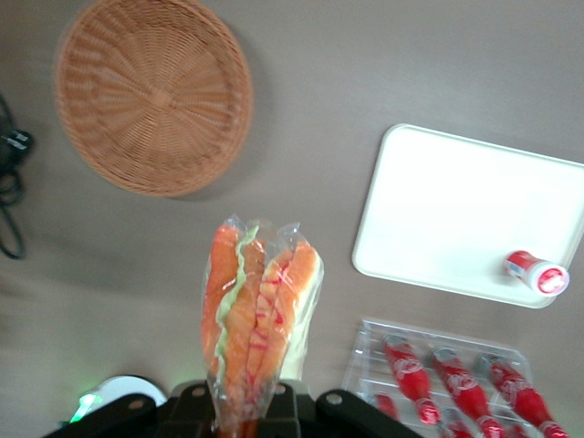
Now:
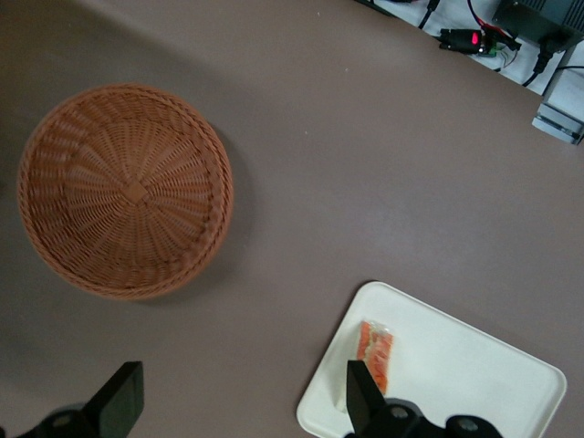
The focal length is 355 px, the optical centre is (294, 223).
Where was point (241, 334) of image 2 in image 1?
[289, 204]
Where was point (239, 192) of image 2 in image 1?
[253, 74]
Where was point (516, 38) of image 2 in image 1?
out of view
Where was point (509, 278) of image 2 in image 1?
[529, 89]
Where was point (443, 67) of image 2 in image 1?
out of view
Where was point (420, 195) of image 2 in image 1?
[424, 28]
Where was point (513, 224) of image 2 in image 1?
[525, 31]
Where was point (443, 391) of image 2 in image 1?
[481, 210]
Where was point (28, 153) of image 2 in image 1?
[60, 85]
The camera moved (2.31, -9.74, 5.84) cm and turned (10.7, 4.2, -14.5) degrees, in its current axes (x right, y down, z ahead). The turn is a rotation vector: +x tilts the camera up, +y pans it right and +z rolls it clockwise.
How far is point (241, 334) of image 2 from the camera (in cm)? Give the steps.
Match in image 1: (289, 204)
Lens distortion: small
Without the rotation = (289, 204) rotated by (-10.7, -4.2, 14.5) degrees = (260, 266)
Parallax in y = 266 - 334 = -68 px
Pixels from centre = 266 - 223 = 43 px
Depth = (focal length × move down - pixels from centre × move ahead) / parallax = (355 × (-9.74) - 43 × 5.84) / (-68) = (-3457.7 - 251.12) / (-68) = -3708.82 / (-68) = 54.5 cm
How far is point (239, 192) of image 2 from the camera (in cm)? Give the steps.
Match in image 1: (253, 74)
Lens distortion: small
Without the rotation = (253, 74) rotated by (-10.7, -4.2, 14.5) degrees = (259, 137)
Parallax in y = 137 - 192 = -55 px
Pixels from centre = 137 - 223 = -86 px
Depth = (focal length × move down - pixels from centre × move ahead) / parallax = (355 × (-9.74) - (-86) × 5.84) / (-55) = (-3457.7 - (-502.24)) / (-55) = -2955.46 / (-55) = 53.7 cm
